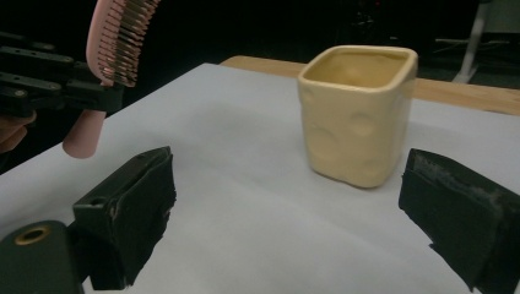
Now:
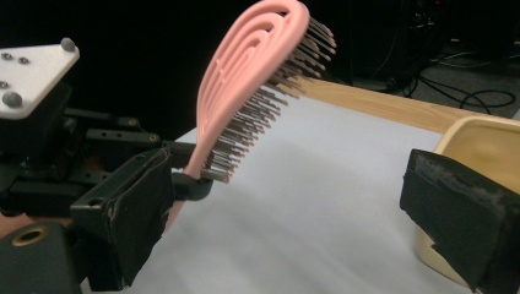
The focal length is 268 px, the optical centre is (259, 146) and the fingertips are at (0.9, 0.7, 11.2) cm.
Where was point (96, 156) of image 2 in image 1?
[9, 68]
